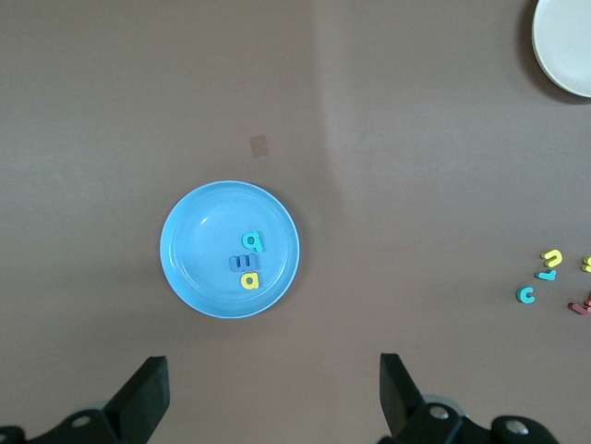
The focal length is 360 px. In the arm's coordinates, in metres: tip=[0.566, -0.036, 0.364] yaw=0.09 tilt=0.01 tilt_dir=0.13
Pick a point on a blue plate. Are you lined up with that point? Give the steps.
Blue plate: at (199, 251)
Where the gripper would land: (288, 247)
Error right in the picture: about -0.133 m
Error up in the picture: about -0.004 m
Picture right, in the arm's axes = (cos(yaw), sin(yaw)) = (cos(0.09), sin(0.09)) = (0.996, 0.090)
Picture up, in the arm's axes = (-sin(yaw), cos(yaw)) = (-0.090, 0.996)
Move = error right * picture right + error up * picture up = -0.133 * (0.996, 0.090) + (-0.004) * (-0.090, 0.996) = (-0.132, -0.016) m
Target = tip + move = (0.566, -0.036) + (-0.132, -0.016) = (0.434, -0.052) m
Length of the move = sqrt((-0.132)^2 + (-0.016)^2) = 0.133 m
Lined up (within 0.02 m)? 0.133 >= 0.02, so no
